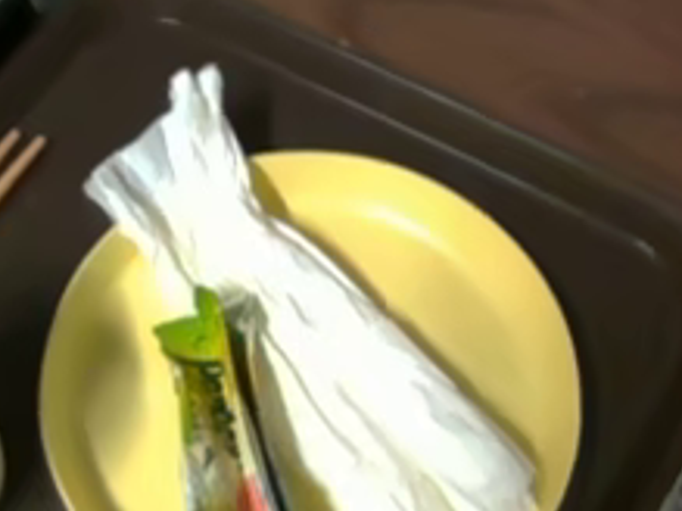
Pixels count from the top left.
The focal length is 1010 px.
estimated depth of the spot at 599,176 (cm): 41.7
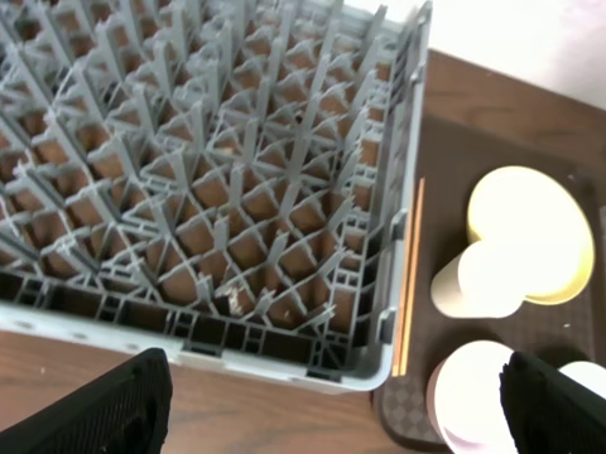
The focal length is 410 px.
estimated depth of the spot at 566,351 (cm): 47.0
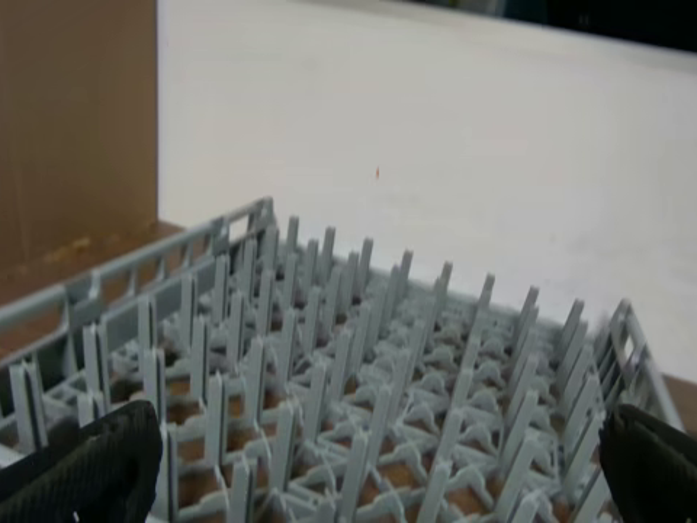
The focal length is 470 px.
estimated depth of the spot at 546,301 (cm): 61.0
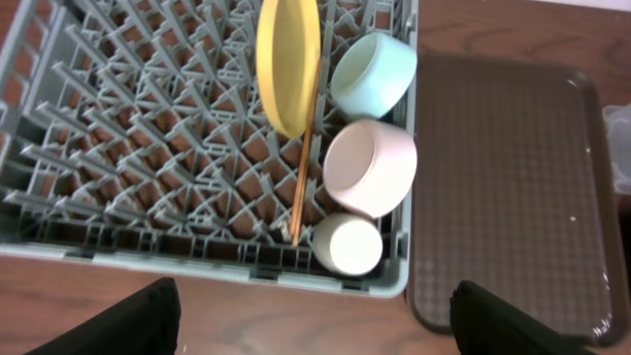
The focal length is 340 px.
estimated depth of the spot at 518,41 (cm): 54.5
